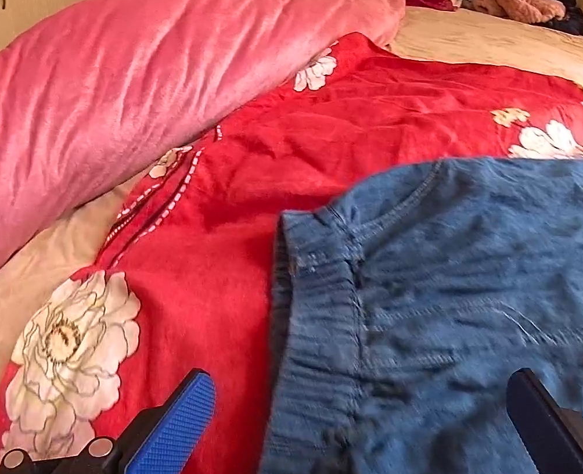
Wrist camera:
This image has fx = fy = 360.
Question: distance pixel (497, 351) and the long pink blanket at (86, 103)
(Unit: metres) Roughly is fine.
Answer: approx 0.38 meters

Question: Depth estimate for the red floral quilt at (220, 277), please. (Unit: metres) Roughly is fine.
Answer: The red floral quilt at (220, 277) sits about 0.22 meters away.

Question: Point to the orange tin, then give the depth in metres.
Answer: I can't find the orange tin in this picture.

Question: Give a pixel on the denim pants, and its distance along the optical axis in metres.
Answer: (562, 347), 0.14 meters

